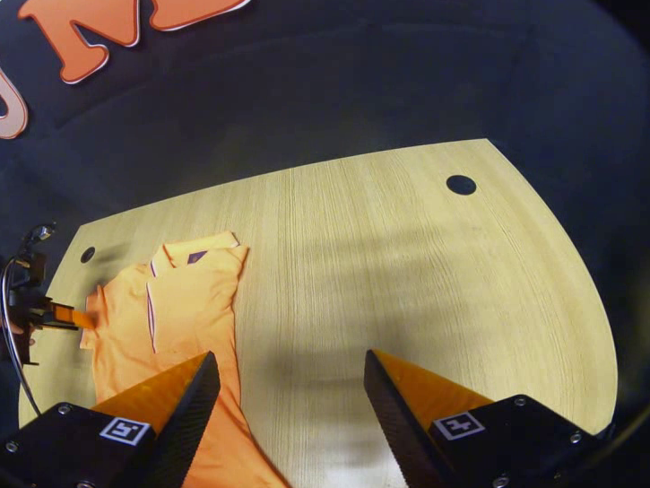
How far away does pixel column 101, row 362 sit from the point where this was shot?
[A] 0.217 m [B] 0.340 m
[B] 0.340 m
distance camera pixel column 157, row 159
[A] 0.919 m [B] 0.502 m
[B] 0.502 m
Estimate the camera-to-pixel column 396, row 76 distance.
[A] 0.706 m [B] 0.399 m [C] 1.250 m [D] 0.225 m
[B] 0.399 m
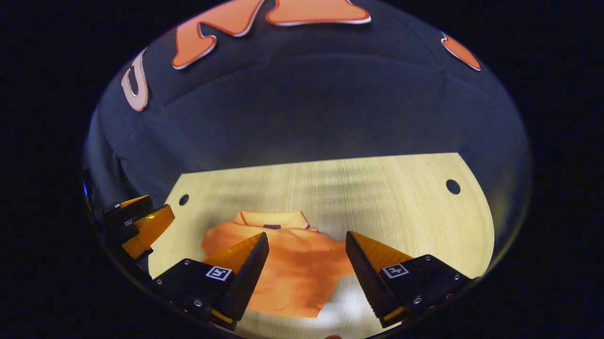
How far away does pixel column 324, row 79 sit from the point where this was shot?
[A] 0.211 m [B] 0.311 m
[A] 0.211 m
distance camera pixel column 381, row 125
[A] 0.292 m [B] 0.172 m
[A] 0.292 m
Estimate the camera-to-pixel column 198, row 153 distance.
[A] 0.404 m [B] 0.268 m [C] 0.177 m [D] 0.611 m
[A] 0.404 m
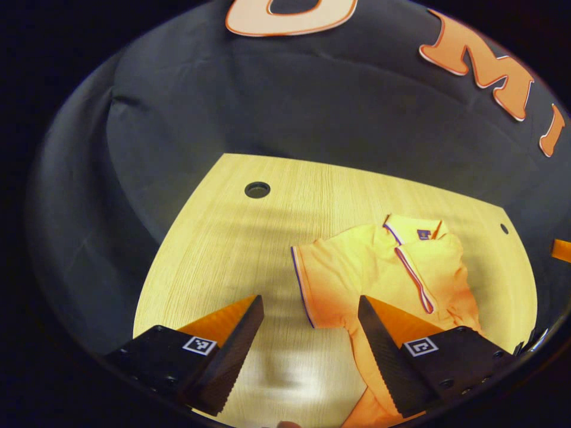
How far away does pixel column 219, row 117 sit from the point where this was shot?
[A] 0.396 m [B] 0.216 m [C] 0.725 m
[A] 0.396 m
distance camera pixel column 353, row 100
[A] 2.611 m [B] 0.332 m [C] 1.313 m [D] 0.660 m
[B] 0.332 m
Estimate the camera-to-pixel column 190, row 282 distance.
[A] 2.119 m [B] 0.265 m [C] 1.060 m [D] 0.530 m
[B] 0.265 m
